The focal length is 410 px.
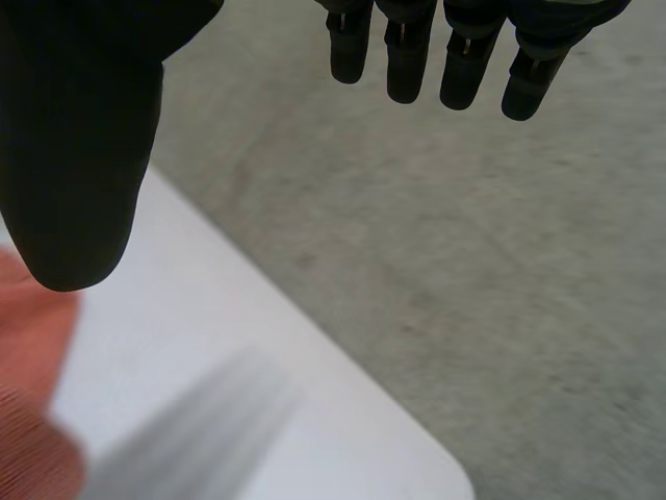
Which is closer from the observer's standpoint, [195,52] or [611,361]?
[611,361]

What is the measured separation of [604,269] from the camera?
581mm

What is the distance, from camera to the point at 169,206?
0.68m

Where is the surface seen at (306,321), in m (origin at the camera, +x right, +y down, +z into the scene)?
(-0.039, 0.127, 0.697)

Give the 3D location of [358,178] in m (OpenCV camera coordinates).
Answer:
(0.047, -0.109, 0.659)

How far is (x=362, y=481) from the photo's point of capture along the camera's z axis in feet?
1.54

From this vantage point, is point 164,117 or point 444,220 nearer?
point 444,220

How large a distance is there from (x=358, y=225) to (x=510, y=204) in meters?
0.23

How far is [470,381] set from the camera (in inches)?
25.70

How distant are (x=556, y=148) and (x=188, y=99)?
1.965ft

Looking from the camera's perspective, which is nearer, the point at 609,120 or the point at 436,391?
the point at 609,120

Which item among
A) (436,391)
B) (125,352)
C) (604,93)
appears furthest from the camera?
(436,391)

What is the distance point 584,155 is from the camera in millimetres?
569

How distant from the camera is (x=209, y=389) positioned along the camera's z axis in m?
0.42

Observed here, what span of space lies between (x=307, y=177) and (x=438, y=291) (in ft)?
0.92

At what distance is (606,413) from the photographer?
1.985 ft

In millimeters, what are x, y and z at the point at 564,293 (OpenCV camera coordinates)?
(346, 69, 599)

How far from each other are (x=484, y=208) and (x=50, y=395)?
565 mm

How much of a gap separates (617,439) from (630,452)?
0.03m

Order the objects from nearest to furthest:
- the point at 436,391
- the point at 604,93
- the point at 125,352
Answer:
the point at 125,352 → the point at 604,93 → the point at 436,391

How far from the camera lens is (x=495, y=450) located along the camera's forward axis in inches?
25.85

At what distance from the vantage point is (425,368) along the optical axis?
26.40 inches

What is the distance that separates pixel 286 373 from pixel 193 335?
137 millimetres
